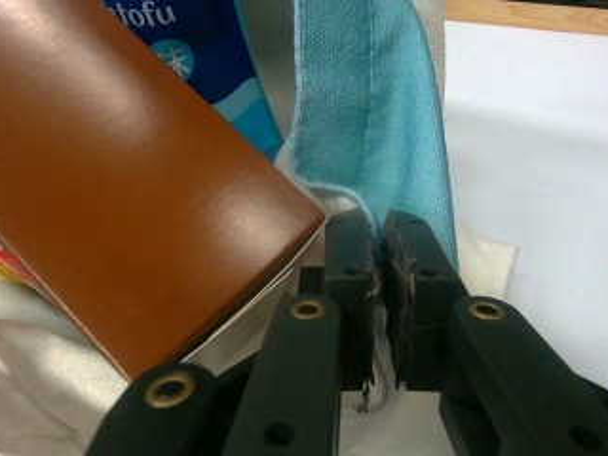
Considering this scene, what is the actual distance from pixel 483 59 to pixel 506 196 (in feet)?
0.422

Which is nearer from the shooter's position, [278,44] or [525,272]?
[278,44]

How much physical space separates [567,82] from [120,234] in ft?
0.900

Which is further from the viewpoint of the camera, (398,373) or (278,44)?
(278,44)

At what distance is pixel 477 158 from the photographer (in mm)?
225

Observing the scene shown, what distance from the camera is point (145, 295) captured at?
0.103 meters

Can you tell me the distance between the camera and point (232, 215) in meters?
0.097

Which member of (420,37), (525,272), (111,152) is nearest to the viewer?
(420,37)

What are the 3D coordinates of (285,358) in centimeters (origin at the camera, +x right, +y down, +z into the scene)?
(-0.3, 1.9, 6.1)

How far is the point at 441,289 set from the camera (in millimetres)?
75

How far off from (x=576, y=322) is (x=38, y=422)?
19.0 cm

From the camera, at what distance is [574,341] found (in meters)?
0.156

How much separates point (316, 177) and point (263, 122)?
0.227ft

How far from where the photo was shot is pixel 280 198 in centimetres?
9.0

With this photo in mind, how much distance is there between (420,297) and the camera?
7.5 cm

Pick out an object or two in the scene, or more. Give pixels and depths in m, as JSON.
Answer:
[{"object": "brown box", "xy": [101, 179], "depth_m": 0.110}]

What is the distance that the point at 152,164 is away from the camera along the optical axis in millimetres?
100

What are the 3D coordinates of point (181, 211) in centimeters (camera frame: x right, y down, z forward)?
(-3.1, -0.4, 10.8)
